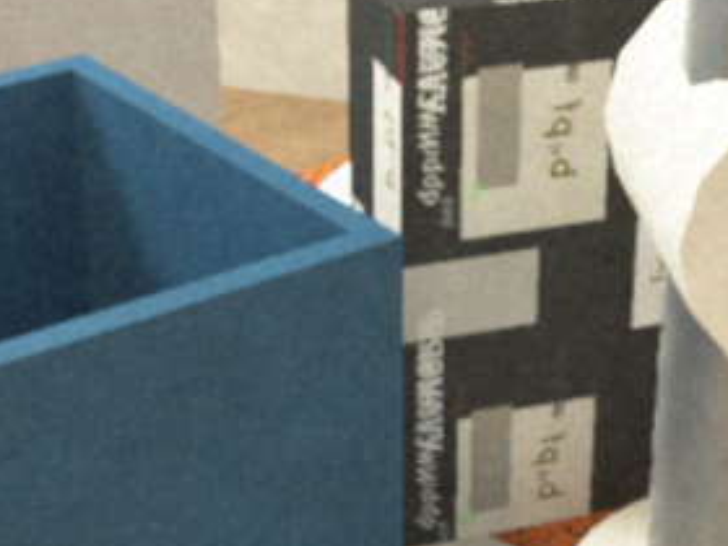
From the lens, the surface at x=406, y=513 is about 82 cm away.
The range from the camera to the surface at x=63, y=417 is 63 cm.
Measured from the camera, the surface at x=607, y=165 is 79 cm away.
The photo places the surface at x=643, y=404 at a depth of 84 cm.
